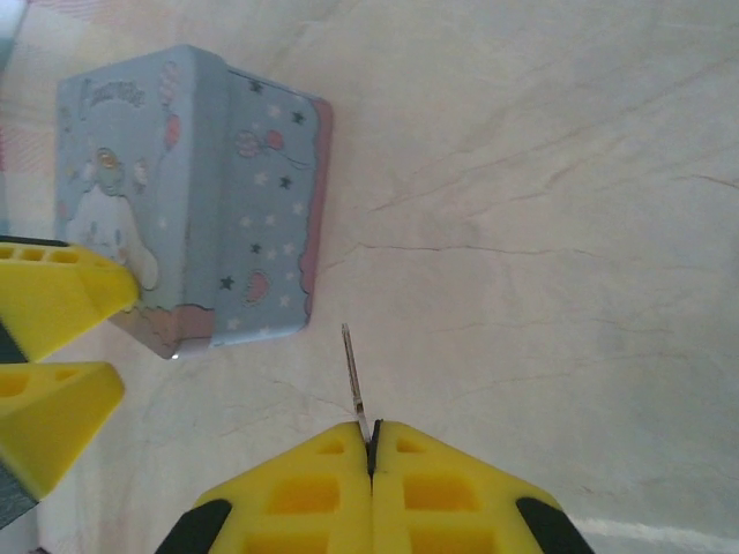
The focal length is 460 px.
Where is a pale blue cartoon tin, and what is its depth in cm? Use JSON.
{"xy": [191, 196], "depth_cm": 18.0}
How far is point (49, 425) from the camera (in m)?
0.133
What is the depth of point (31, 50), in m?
0.589
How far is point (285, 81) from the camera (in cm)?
24.9
